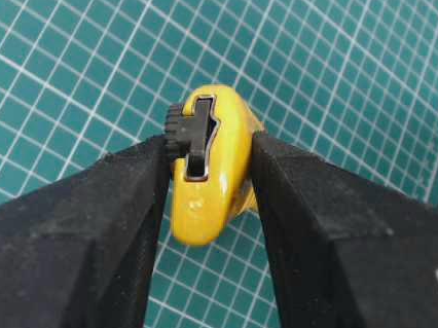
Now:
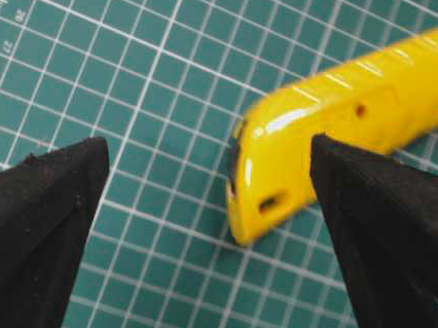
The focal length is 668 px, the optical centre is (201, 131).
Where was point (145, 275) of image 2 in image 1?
out of view
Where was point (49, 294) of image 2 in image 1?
on the gripper
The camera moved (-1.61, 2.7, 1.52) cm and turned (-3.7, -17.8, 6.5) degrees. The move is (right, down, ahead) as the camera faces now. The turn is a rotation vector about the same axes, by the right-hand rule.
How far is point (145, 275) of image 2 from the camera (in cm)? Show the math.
In image 1: out of view, so can't triangulate
Depth by eye ≈ 22.4 cm
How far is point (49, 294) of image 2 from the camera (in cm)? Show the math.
In image 1: it moves with the camera, so can't triangulate
Depth by eye ≈ 12.9 cm
